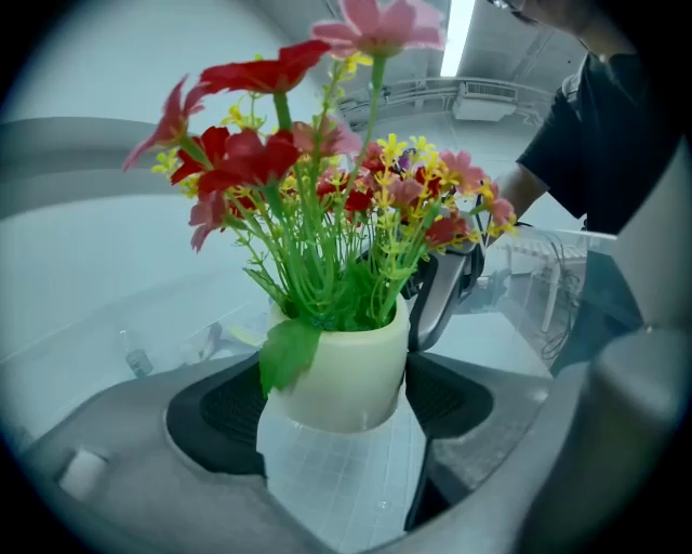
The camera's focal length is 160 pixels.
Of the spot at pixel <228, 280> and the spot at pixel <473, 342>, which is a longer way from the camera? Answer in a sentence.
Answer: Out of the spot at pixel <228, 280> and the spot at pixel <473, 342>, the one further from the camera is the spot at pixel <228, 280>.
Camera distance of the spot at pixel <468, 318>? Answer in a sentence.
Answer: From the lens, the spot at pixel <468, 318> is about 17.7 inches away.
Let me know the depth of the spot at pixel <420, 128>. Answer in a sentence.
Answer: Along the camera's viewing axis, the spot at pixel <420, 128> is 83.2 inches out.
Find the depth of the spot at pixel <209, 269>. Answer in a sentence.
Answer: From where the picture was taken, the spot at pixel <209, 269> is about 20.7 inches away.
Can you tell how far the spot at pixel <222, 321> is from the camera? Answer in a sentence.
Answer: From the viewpoint of this photo, the spot at pixel <222, 321> is 22.0 inches away.
